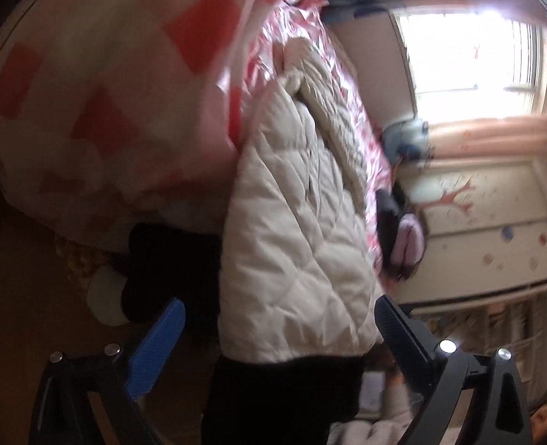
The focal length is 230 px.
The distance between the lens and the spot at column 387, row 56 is 102.2 centimeters.
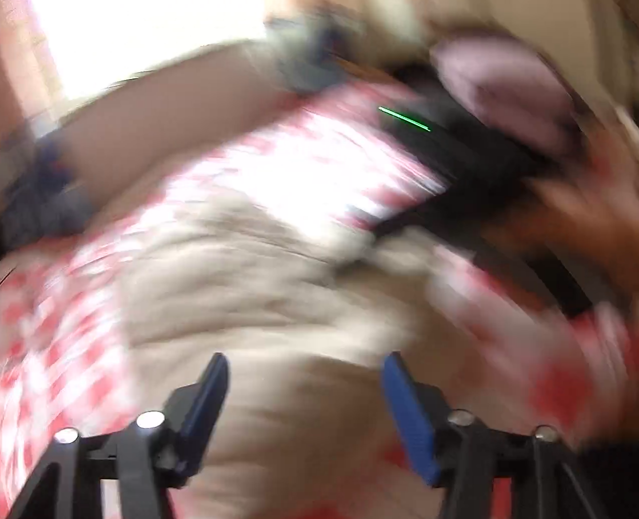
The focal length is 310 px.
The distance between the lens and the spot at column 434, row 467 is 6.2 centimeters.
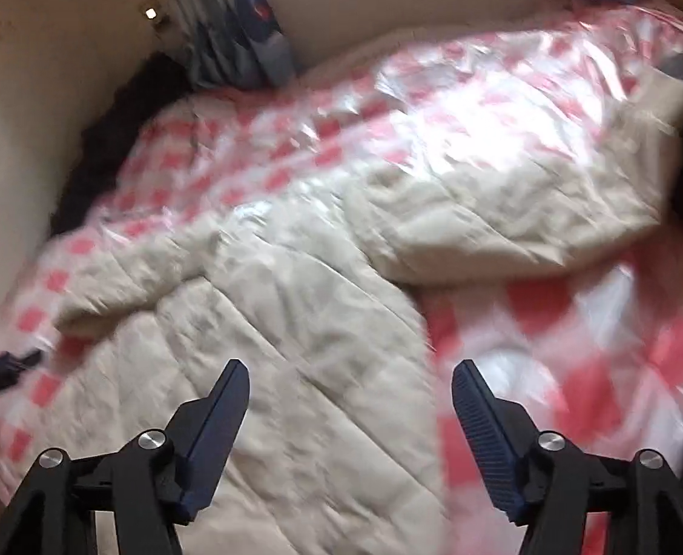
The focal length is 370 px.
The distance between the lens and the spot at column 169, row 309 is 51.0 centimeters.
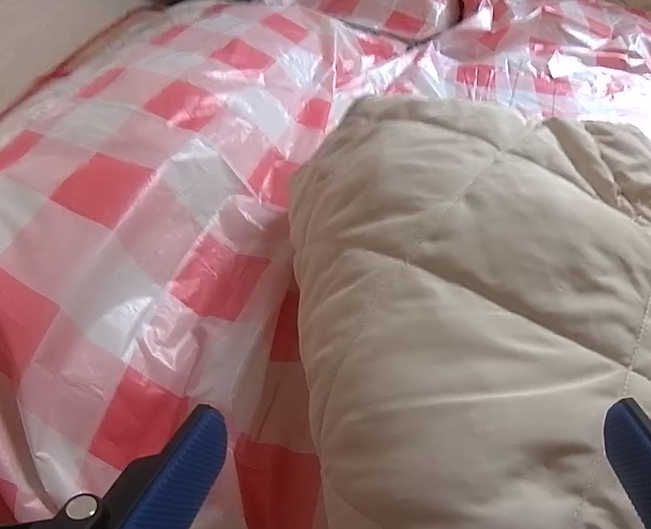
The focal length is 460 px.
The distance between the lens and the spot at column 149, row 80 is 37.5 centimeters.
